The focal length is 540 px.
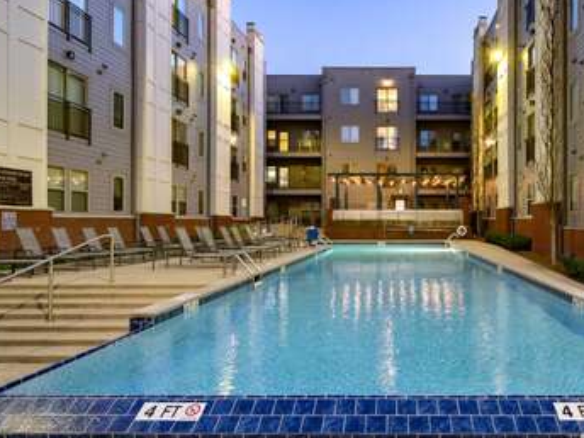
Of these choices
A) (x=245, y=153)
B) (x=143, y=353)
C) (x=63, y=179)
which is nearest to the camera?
(x=143, y=353)

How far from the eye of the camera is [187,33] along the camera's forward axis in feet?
84.8

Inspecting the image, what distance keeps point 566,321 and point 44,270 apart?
10456 millimetres

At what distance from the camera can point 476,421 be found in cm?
353

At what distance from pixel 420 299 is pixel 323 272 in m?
5.94

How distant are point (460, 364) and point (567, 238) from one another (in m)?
12.4

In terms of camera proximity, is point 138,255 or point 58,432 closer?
point 58,432

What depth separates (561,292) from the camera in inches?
382

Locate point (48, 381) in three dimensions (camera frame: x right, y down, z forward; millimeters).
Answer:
(-2175, 1473, 5310)

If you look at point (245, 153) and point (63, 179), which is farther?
point (245, 153)

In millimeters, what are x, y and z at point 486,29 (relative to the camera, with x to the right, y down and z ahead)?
(12487, -12169, 32920)

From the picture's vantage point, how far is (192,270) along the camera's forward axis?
13.9m

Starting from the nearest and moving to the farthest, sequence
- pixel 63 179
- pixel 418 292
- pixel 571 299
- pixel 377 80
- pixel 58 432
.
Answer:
1. pixel 58 432
2. pixel 571 299
3. pixel 418 292
4. pixel 63 179
5. pixel 377 80

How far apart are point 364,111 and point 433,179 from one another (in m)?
7.92

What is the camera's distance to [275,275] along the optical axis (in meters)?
14.9

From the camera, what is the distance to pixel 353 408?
3.81m

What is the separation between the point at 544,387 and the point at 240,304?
6.18 m

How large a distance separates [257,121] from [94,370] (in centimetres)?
3361

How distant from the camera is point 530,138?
21698 mm

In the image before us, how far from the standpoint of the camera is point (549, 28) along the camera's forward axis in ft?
59.4

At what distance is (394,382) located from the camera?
5.68m

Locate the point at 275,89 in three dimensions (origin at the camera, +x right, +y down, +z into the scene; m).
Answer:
(-1.16, -10.87, 45.44)

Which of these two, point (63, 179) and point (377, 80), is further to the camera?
point (377, 80)
